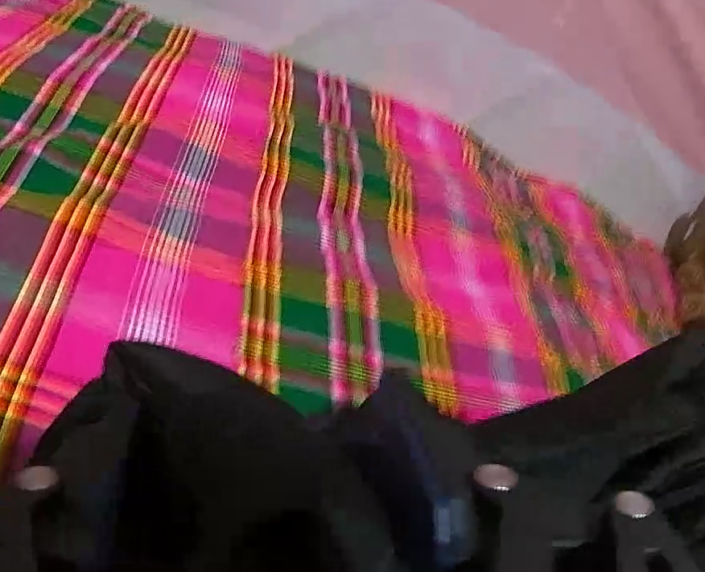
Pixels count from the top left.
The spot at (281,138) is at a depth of 450 millimeters.
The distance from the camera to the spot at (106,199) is 302 millimeters.
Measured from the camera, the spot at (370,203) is 457 millimeters away.
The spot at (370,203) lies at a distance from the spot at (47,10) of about 427 millimeters.
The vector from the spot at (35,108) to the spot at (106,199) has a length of 118 millimeters.
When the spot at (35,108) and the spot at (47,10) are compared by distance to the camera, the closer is the spot at (35,108).
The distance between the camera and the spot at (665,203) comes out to 820 millimeters.
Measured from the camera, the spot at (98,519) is 68 millimeters away.
